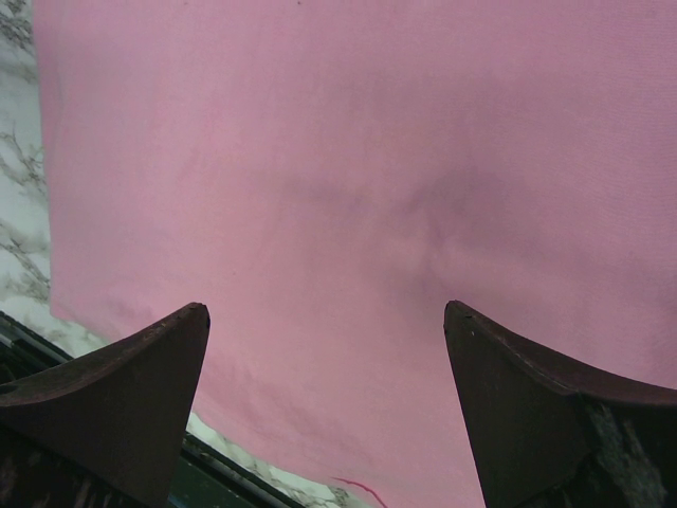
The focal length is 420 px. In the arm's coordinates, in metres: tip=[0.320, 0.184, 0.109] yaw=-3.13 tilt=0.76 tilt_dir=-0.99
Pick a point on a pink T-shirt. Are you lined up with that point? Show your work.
Pink T-shirt: at (323, 169)
Where the gripper would land if it went straight down: (406, 254)
Offset right in the image ≈ -0.050 m
Offset up in the image ≈ 0.045 m
Image right, in the arm's axes = (cos(yaw), sin(yaw)) = (cos(-3.13), sin(-3.13)) = (-1.000, -0.012)
Image up, in the arm's axes = (-sin(yaw), cos(yaw)) = (0.012, -1.000)
Move = offset right × image right + offset up × image up = -0.050 × (-1.000, -0.012) + 0.045 × (0.012, -1.000) = (0.051, -0.044) m
Goal = tip + move = (0.320, 0.184) + (0.051, -0.044) = (0.371, 0.140) m
Distance to move = √(0.051² + (-0.044)²) = 0.067 m
Lined up (within 0.02 m)? 0.067 ≥ 0.02, so no
